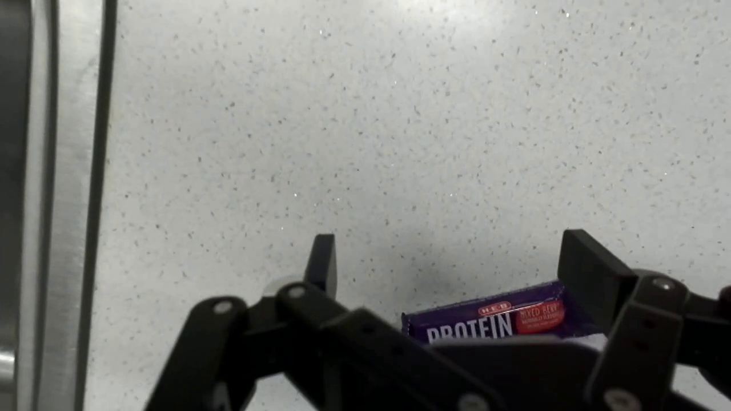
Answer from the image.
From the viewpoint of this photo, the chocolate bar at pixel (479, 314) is 27.8 centimetres away.
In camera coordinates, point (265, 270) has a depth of 28.5 centimetres.
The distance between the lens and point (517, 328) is 27.9 centimetres.
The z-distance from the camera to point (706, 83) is 26.6 centimetres.
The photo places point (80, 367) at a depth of 29.7 centimetres.
